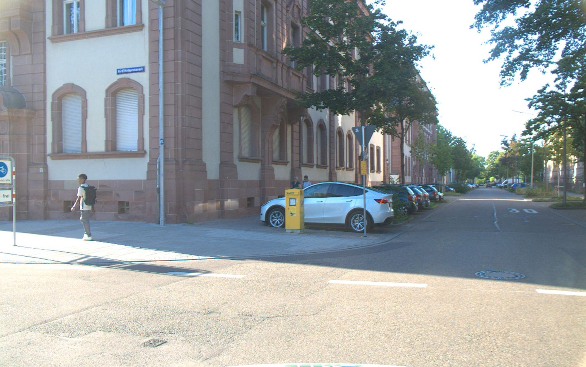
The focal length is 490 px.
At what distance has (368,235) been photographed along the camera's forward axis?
15048 millimetres

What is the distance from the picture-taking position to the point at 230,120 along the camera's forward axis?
2016 cm

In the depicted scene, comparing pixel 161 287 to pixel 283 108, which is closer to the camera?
pixel 161 287

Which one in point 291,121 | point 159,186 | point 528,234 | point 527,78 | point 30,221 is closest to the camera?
point 528,234

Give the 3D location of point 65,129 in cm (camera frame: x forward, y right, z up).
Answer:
(1933, -913, 191)

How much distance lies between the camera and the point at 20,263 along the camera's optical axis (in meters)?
10.2

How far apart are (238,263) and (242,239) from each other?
3.60 metres

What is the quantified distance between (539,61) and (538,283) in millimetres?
17039

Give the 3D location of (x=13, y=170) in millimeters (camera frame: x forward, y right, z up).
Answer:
(12827, -7402, 244)

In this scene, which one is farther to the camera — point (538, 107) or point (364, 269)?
point (538, 107)

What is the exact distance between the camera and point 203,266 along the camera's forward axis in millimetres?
9407

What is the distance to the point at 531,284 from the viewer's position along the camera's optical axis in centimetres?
721

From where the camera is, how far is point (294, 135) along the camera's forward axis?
26931 mm

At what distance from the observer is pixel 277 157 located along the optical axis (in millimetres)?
25679

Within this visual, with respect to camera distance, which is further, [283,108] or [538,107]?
[538,107]

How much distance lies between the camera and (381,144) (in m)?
50.1

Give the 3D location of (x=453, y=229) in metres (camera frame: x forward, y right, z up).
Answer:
(16.78, 5.29, -1.58)

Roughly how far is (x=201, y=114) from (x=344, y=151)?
20.1m

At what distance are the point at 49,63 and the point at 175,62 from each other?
19.2 feet

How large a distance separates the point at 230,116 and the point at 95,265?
37.3 ft

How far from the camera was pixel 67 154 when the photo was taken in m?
18.8

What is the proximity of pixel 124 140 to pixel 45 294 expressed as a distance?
1202cm

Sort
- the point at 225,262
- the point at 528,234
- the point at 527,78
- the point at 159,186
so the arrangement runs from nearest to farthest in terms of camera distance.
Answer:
the point at 225,262 → the point at 528,234 → the point at 159,186 → the point at 527,78
